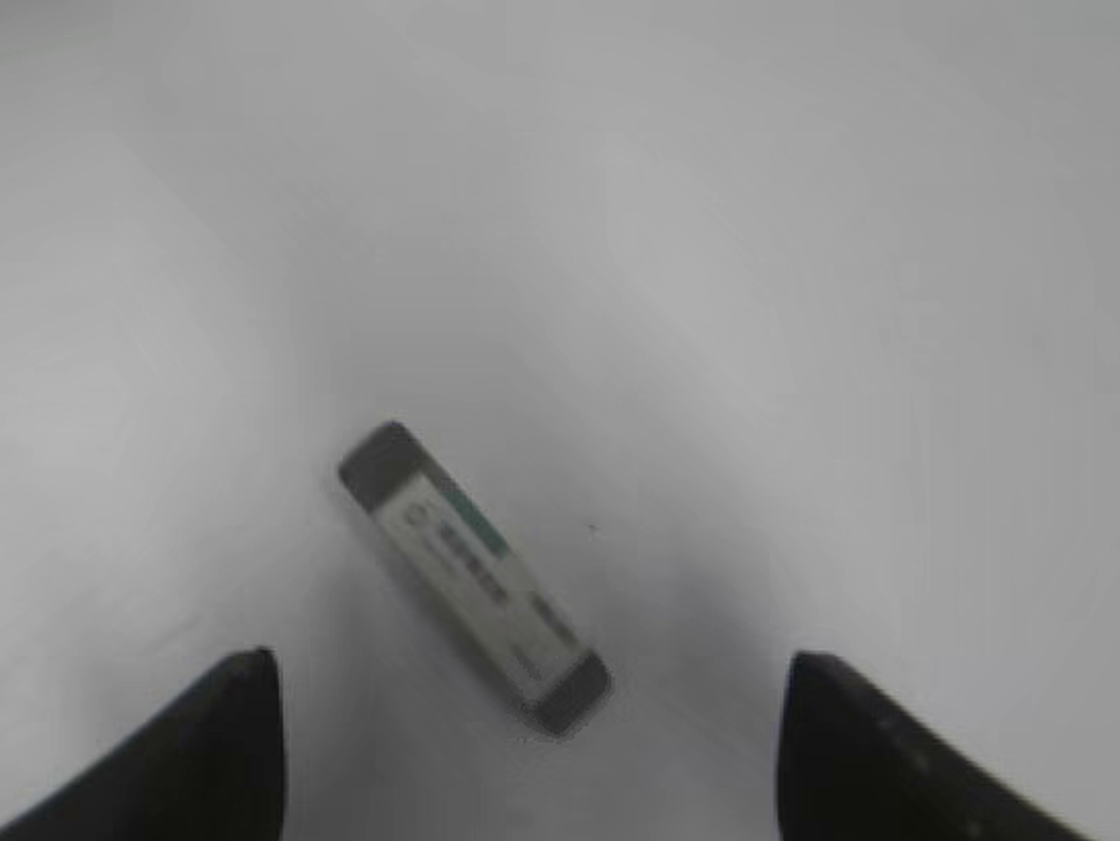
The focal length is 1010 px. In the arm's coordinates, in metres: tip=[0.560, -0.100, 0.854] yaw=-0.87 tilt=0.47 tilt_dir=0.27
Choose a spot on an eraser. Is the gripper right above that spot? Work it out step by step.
Eraser: at (476, 577)
Where the gripper would land: (444, 664)
Error right in the image ≈ 0.004 m
Error up in the image ≈ 0.017 m
Image right, in the arm's axes = (cos(yaw), sin(yaw)) = (cos(-0.87), sin(-0.87)) = (0.645, -0.764)
Image up, in the arm's axes = (-sin(yaw), cos(yaw)) = (0.764, 0.645)
Move = error right * image right + error up * image up = 0.004 * (0.645, -0.764) + 0.017 * (0.764, 0.645) = (0.016, 0.008) m
Target = tip + move = (0.560, -0.100) + (0.016, 0.008) = (0.576, -0.092) m
Length of the move = sqrt(0.016^2 + 0.008^2) = 0.018 m
Lined up (within 0.02 m)? 0.018 < 0.02, so yes
